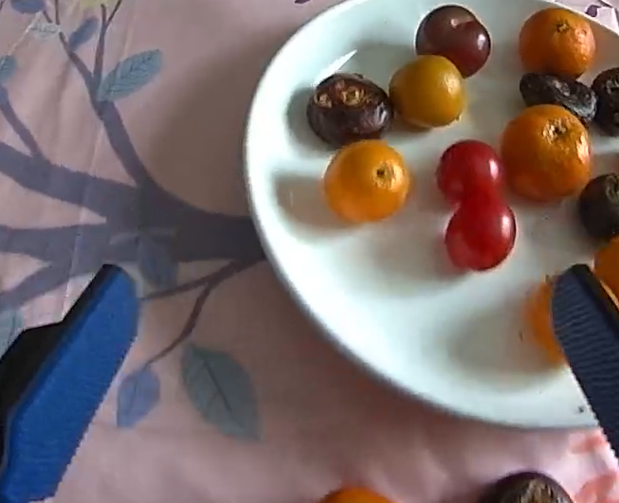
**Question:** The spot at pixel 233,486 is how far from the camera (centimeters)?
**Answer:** Somewhere near 20.7 centimeters.

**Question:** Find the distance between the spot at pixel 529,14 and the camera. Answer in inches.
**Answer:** It's 12.2 inches away.

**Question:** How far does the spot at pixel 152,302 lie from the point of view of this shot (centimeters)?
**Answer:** Approximately 24.0 centimeters.

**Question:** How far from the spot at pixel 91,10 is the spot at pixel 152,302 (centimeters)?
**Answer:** It's about 20.0 centimeters.

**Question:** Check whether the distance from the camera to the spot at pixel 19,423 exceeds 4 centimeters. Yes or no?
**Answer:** Yes

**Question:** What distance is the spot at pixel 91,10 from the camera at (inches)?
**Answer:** It's about 12.7 inches away.

